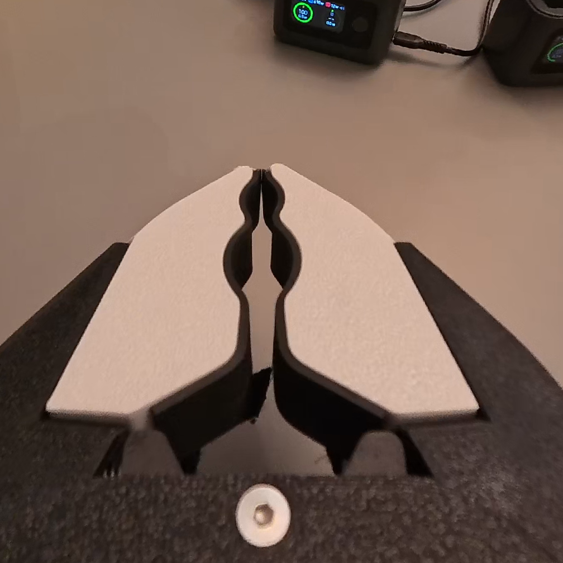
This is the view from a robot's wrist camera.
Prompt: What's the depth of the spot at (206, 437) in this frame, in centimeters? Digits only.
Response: 8.0

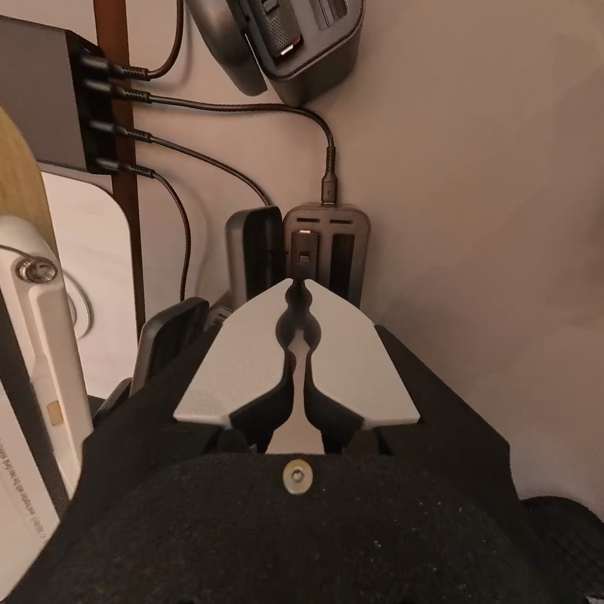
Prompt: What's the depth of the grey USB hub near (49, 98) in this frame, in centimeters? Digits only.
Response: 14.6

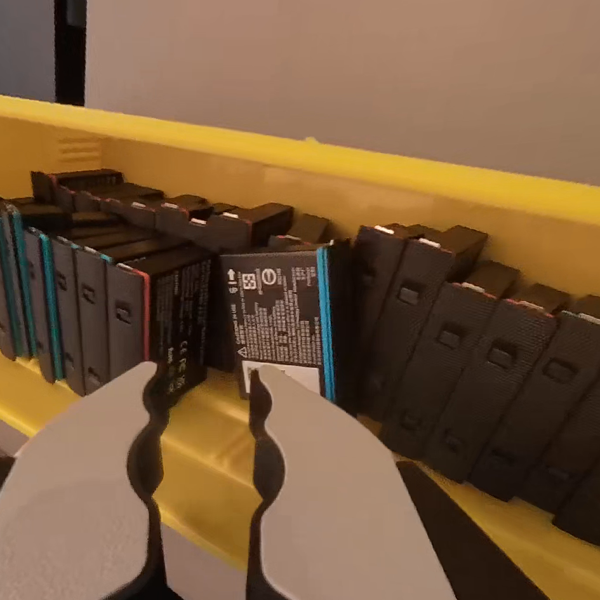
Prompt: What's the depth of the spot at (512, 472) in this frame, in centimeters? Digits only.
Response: 15.1

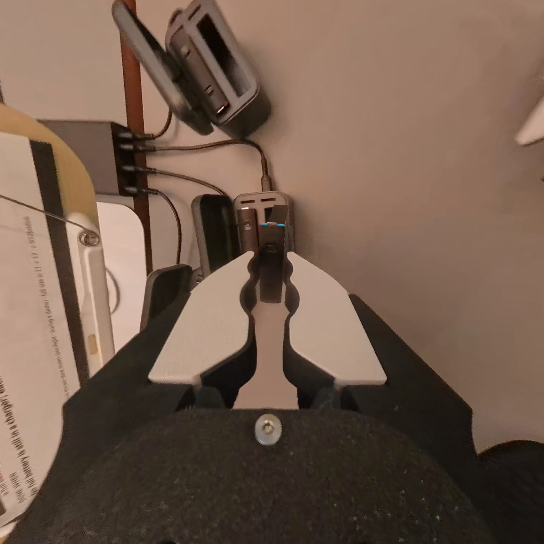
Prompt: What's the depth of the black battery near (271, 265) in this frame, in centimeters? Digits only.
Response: 13.9

